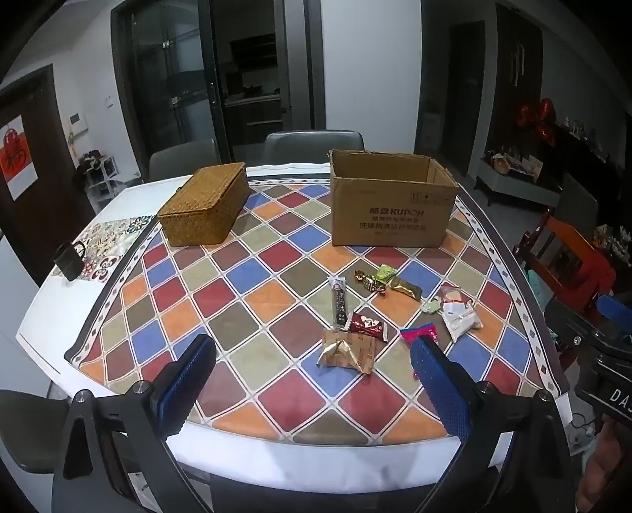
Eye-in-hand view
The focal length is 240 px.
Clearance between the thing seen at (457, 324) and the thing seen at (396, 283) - 5.1 centimeters
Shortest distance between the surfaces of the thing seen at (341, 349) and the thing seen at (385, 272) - 11.2 centimeters
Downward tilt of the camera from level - 43°
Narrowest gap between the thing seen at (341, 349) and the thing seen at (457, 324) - 11.7 centimeters
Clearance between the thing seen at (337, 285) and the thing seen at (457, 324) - 15.3 centimeters
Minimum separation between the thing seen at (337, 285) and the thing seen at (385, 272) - 5.1 centimeters
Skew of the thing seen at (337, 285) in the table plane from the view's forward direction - 0°
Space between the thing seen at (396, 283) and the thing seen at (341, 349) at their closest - 10.6 centimeters
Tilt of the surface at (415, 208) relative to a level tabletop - 88°
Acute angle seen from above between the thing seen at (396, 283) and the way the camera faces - 57°
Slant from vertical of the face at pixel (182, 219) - 3°
